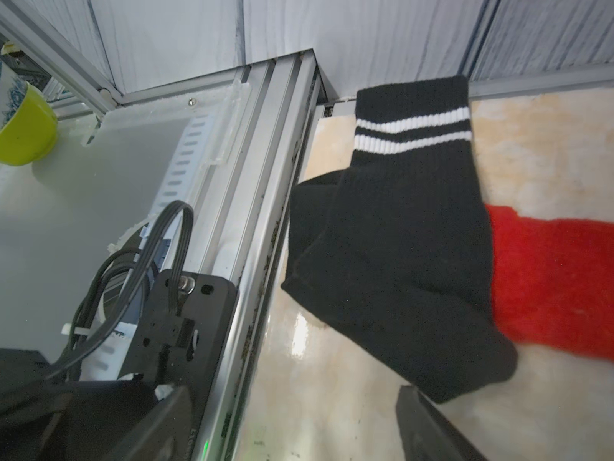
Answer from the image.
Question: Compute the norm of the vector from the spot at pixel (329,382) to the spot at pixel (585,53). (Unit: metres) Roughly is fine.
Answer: 0.27

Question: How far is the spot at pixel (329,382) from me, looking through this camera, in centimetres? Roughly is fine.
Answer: 14

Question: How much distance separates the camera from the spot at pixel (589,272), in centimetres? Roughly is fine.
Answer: 11

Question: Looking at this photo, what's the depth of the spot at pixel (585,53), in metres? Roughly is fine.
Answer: 0.20

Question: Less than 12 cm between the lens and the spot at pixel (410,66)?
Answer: No.

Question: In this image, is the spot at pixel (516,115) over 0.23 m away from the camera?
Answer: No.

